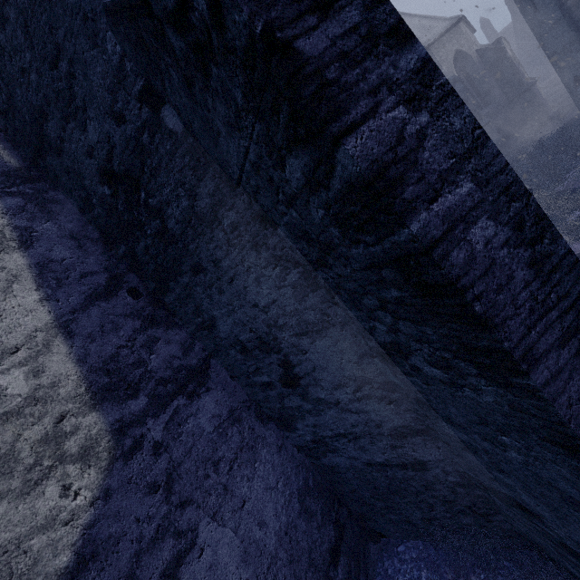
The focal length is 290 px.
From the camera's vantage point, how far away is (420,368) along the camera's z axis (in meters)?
2.11

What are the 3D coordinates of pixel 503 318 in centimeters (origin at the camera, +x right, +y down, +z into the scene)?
(94, 13, 128)

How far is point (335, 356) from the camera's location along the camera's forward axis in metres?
2.92

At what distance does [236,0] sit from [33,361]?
10.1 feet

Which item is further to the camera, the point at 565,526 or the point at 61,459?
the point at 61,459

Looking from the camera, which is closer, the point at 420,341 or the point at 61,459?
the point at 420,341

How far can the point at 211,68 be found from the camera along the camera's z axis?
1.47 meters

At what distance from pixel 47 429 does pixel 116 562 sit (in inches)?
47.6

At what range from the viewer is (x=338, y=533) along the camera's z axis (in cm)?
378

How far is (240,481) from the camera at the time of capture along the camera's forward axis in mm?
3270

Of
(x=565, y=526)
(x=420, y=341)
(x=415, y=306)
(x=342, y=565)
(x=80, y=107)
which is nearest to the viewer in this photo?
(x=415, y=306)

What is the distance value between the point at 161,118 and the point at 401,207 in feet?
7.47

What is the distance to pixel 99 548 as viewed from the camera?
2.30 meters

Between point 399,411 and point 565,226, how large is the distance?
701cm

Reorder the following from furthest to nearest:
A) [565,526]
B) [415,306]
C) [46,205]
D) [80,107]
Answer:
[46,205] → [80,107] → [565,526] → [415,306]

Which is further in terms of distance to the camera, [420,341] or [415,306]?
[420,341]

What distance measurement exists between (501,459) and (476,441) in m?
0.17

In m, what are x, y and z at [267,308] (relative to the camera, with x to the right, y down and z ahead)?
(-0.23, 0.19, 2.99)

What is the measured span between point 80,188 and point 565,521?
17.1 feet

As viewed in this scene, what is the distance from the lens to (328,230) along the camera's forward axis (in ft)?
5.83

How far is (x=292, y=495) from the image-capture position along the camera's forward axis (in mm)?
3604

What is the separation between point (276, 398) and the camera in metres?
3.65

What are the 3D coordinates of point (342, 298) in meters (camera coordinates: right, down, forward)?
(0.42, 0.07, 2.36)
